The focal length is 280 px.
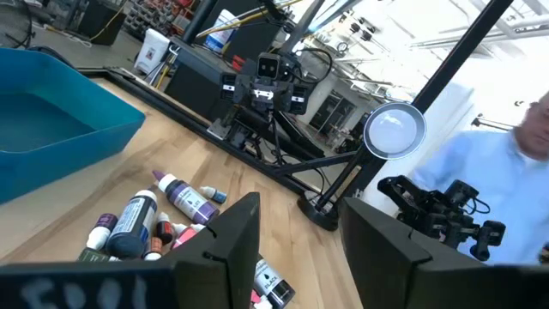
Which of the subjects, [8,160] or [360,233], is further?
[8,160]

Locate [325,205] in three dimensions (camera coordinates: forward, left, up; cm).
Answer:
(67.4, -11.8, -11.7)

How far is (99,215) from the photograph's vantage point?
0.289 metres

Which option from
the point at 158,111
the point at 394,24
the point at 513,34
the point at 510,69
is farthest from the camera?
the point at 394,24

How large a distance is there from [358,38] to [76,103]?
4076mm

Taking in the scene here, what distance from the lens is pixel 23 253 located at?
0.702ft

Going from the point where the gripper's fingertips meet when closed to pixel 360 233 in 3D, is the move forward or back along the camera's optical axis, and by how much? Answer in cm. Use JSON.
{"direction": "back", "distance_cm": 2.5}

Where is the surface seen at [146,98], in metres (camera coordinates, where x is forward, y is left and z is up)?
(0.678, 0.320, 0.145)

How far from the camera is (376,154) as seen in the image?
62.0 centimetres

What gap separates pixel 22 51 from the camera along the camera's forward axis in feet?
1.282

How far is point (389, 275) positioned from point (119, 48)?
4.129 meters

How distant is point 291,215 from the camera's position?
1.901 feet

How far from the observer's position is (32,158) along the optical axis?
25.4 cm

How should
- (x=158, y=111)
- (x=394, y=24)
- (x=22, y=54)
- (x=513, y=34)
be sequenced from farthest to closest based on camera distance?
1. (x=394, y=24)
2. (x=513, y=34)
3. (x=158, y=111)
4. (x=22, y=54)

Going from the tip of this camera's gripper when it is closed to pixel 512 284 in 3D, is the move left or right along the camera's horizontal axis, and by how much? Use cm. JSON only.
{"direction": "right", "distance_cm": 2.2}

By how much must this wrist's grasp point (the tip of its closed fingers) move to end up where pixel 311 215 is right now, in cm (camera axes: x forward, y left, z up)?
(52.2, -7.0, -11.2)

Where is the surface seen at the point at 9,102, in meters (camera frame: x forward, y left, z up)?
(0.396, 0.385, 0.079)

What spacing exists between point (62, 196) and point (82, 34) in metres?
3.540

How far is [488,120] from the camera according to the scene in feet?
10.531

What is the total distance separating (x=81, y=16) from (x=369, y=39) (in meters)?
3.487

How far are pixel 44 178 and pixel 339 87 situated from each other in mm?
3808

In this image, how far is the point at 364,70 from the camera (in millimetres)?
4046

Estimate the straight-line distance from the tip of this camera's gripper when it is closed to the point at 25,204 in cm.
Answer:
27.8

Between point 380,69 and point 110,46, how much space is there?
356.6cm

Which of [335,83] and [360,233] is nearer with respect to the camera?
[360,233]

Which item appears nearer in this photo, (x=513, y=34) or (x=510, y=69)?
(x=513, y=34)

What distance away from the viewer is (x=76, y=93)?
1.455 ft
